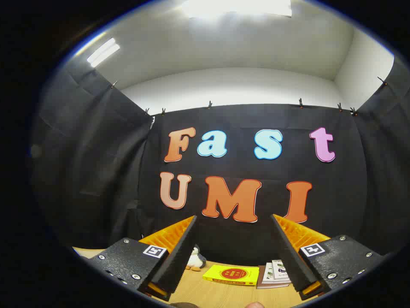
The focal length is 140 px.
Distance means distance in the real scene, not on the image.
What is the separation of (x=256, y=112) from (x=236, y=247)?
1.12 meters

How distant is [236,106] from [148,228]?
1.47m

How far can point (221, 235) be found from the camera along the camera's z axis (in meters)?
0.75

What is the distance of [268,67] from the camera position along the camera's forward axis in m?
1.62

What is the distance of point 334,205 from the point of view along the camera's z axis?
0.52 meters

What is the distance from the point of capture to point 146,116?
4.792 feet

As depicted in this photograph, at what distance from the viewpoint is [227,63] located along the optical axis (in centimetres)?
174.4

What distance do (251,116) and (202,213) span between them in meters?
0.89

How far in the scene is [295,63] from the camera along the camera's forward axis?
135.2 cm

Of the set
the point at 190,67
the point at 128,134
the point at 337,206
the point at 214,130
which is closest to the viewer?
the point at 337,206

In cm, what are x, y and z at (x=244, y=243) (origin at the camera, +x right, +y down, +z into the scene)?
(21.0, 62.7, 67.3)

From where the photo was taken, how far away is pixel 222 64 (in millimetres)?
1778

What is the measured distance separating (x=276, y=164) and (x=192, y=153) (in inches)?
24.48

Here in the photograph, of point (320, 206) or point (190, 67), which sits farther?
point (190, 67)

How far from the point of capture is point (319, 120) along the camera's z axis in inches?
29.67

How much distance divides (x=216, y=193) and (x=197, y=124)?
671mm

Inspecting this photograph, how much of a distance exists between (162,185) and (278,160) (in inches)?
35.74

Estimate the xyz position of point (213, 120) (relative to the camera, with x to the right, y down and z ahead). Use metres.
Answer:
(0.064, -0.318, 1.129)

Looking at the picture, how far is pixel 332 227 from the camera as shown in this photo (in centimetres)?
46.1

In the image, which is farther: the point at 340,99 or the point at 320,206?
the point at 340,99

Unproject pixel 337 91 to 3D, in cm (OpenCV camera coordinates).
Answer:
(190.2, -116.2, 117.7)

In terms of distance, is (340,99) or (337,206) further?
(340,99)

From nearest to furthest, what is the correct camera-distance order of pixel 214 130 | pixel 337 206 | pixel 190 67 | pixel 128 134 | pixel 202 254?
pixel 337 206 → pixel 202 254 → pixel 214 130 → pixel 128 134 → pixel 190 67
